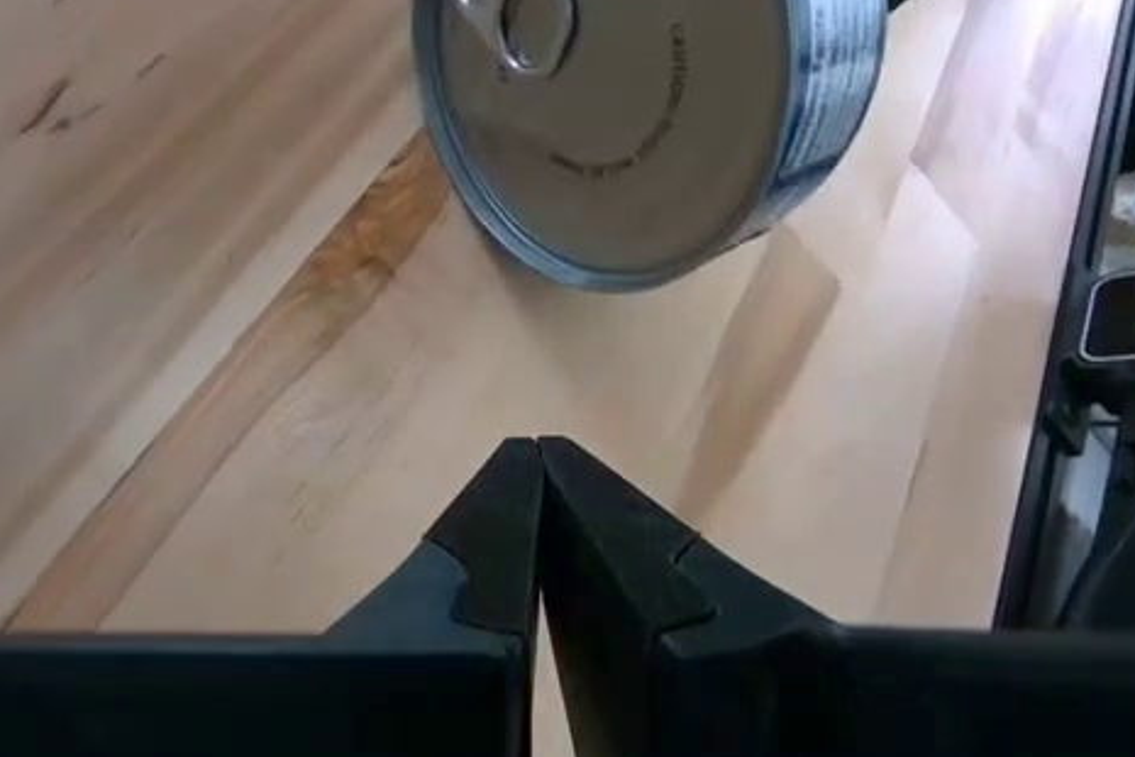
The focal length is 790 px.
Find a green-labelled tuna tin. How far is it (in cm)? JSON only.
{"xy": [648, 25], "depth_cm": 12.1}
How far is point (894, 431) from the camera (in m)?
0.24
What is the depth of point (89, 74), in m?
0.14
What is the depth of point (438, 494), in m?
0.16
